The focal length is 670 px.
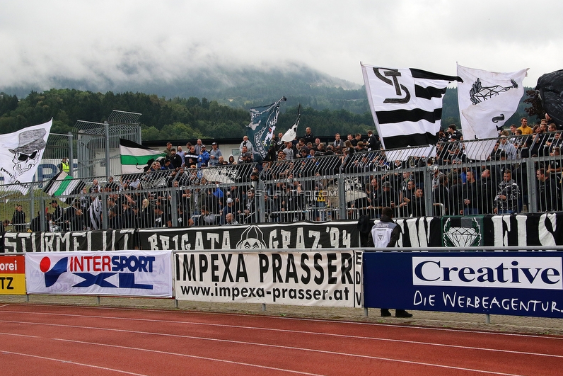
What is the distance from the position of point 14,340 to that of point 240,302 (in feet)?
15.2

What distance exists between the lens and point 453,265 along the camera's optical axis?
1169cm

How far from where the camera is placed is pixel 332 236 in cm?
1613

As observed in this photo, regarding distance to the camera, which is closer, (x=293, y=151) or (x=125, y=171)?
(x=293, y=151)

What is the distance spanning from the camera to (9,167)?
22213mm

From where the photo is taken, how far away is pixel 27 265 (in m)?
19.1

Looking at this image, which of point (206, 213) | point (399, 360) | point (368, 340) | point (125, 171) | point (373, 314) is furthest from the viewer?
point (125, 171)

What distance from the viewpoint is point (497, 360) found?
8851mm

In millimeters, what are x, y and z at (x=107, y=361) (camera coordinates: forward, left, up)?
(10154, 2624, -2609)

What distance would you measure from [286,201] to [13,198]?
38.1 feet

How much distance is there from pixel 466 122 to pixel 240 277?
5860 mm

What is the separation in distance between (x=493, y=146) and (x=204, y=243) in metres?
8.43

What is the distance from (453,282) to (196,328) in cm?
496

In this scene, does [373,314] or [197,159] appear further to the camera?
[197,159]

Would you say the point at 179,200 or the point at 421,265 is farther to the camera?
the point at 179,200

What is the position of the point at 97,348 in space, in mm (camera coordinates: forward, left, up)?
(11419, 3105, -2705)

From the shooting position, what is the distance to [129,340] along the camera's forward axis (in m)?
12.0

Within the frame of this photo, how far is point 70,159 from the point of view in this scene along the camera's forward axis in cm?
2943

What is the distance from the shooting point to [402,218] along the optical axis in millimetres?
15118

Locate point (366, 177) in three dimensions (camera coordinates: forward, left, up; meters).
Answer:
(15.52, -1.97, 0.24)

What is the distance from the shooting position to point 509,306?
1104 centimetres

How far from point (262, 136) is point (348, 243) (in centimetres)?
607

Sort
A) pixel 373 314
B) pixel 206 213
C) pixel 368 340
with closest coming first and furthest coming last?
pixel 368 340
pixel 373 314
pixel 206 213
